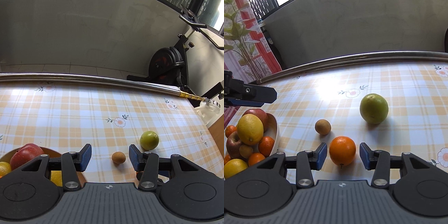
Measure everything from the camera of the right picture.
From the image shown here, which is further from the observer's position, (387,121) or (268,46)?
(268,46)

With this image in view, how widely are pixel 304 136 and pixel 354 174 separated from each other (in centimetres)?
12.0

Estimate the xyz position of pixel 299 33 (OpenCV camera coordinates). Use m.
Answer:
(-0.438, -0.927, 1.272)

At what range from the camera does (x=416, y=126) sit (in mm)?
171

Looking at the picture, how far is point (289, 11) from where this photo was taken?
3.489ft

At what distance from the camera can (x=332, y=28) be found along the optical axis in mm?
1164

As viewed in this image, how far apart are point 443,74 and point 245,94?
384 millimetres

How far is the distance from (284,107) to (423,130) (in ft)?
1.043

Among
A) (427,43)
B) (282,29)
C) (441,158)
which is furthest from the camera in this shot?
(282,29)

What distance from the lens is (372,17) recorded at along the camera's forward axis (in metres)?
0.960

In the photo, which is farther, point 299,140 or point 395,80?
point 395,80

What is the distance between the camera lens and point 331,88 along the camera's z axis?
0.315m

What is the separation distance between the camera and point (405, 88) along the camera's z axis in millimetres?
235

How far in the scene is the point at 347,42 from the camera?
4.085 feet

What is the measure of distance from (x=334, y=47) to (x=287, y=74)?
103.8 centimetres

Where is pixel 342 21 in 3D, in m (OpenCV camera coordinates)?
(0.051, -0.923, 1.083)

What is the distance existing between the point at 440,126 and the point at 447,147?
39 millimetres

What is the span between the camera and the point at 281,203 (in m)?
0.040

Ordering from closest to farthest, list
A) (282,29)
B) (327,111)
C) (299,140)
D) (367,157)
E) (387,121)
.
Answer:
(367,157), (387,121), (299,140), (327,111), (282,29)

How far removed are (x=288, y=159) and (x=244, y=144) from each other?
0.174m

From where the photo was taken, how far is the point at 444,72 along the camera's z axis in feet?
0.747

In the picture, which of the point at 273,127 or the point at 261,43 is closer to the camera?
the point at 273,127

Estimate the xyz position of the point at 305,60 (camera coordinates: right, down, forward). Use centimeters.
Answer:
(-39.5, -65.9, 154.0)
